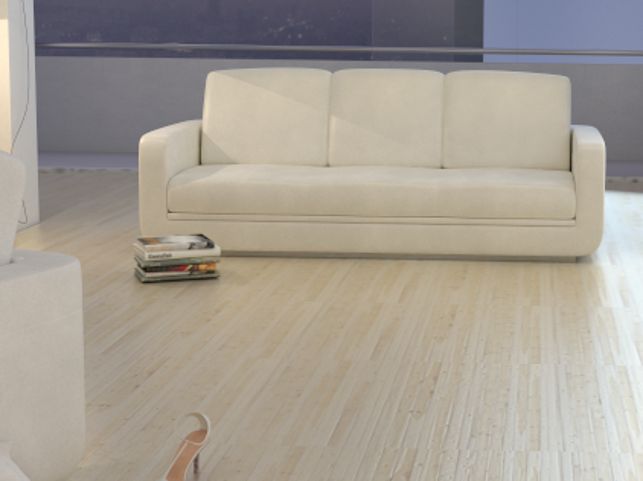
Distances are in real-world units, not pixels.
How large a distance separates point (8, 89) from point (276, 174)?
5.09 ft

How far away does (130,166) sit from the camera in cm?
986

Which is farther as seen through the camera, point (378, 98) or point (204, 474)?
point (378, 98)

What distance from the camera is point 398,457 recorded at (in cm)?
353

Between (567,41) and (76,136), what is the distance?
13.2 ft

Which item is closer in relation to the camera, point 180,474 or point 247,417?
point 180,474

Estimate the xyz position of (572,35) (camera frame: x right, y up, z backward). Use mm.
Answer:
(1709, 1404, -9087)

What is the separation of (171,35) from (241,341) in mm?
9955

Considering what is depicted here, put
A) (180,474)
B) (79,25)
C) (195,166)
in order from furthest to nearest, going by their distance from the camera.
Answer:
1. (79,25)
2. (195,166)
3. (180,474)

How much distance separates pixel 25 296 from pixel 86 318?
2.22 m

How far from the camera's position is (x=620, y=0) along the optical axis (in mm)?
8988

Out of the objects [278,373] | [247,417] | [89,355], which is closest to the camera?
[247,417]

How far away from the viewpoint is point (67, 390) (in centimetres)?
314

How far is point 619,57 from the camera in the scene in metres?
9.06

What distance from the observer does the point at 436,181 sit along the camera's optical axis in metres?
6.26

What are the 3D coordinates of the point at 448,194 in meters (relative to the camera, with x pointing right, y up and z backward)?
(0.58, 0.21, -6.21)

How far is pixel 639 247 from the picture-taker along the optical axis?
21.6ft

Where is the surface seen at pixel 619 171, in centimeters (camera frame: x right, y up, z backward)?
(205, 48, -918)

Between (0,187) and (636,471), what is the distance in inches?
65.7

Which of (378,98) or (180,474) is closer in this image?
(180,474)

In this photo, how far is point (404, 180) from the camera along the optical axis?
20.6 ft

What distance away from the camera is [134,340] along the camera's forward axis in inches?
191

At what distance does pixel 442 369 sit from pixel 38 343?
1681 mm
